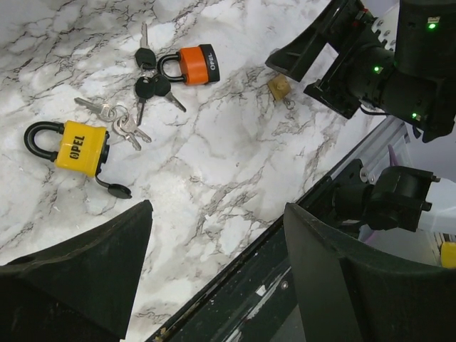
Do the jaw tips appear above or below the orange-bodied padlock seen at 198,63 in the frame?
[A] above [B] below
[B]
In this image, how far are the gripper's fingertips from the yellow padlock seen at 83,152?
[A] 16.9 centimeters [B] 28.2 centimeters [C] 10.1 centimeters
[A]
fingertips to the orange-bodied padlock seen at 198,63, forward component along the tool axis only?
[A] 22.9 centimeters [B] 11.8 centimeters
[A]
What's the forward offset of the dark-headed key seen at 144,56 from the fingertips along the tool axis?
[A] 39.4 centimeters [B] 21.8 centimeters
[B]
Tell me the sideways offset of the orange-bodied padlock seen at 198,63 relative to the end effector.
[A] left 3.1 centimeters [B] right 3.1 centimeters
[A]
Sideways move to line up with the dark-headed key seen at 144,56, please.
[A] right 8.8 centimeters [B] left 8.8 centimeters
[B]
